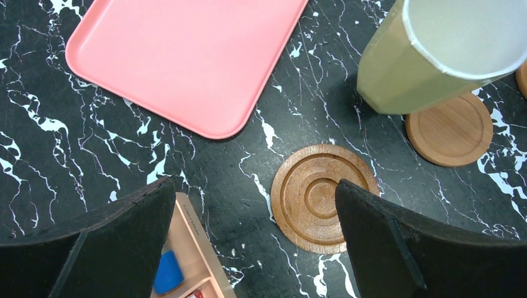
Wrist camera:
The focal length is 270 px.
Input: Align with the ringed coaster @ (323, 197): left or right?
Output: right
